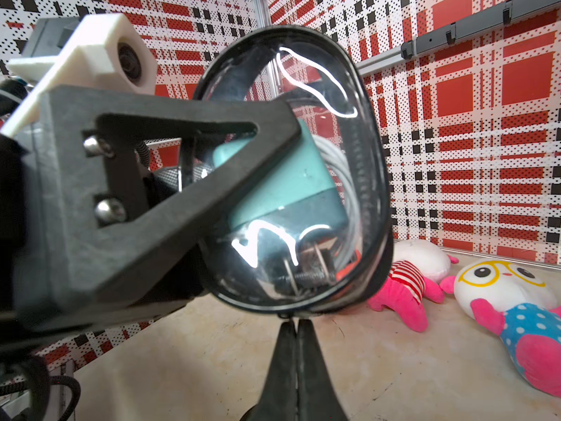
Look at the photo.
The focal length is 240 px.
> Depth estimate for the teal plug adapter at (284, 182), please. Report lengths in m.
Around 0.086 m
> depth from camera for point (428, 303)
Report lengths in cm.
Around 43.3 cm
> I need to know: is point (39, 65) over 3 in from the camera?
Yes
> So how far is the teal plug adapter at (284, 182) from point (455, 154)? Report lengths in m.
Around 0.623 m
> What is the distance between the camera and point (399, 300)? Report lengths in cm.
Around 38.7 cm
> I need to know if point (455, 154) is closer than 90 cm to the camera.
Yes
